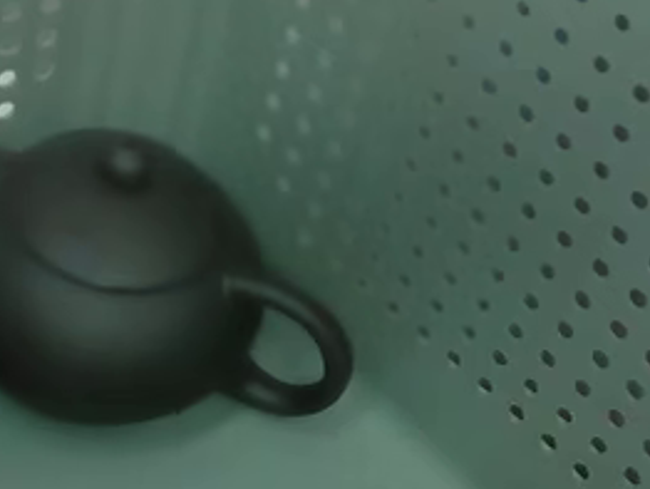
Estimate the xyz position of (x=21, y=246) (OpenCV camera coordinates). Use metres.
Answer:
(-0.070, 0.000, 0.343)

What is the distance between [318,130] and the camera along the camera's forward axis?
1.205 feet

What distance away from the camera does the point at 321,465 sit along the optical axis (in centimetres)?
37.6

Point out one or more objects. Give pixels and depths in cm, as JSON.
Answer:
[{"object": "dark teapot", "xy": [102, 299], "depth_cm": 34.2}]

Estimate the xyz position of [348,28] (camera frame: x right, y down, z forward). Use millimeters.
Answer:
(5, -49, 346)

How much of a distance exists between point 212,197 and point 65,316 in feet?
0.17

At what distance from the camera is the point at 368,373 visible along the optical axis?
1.289ft

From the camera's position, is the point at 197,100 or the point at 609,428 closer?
the point at 609,428

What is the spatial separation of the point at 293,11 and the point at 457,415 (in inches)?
4.19

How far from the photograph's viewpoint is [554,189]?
0.33 metres

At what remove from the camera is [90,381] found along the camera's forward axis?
34.6 cm

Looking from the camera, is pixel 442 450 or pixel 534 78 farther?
pixel 442 450

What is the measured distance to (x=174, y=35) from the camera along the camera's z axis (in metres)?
0.38

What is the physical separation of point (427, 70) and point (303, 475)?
0.349 ft

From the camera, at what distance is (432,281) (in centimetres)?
36.1

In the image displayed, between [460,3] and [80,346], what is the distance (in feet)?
0.37

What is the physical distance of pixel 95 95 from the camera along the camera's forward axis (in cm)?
38.3
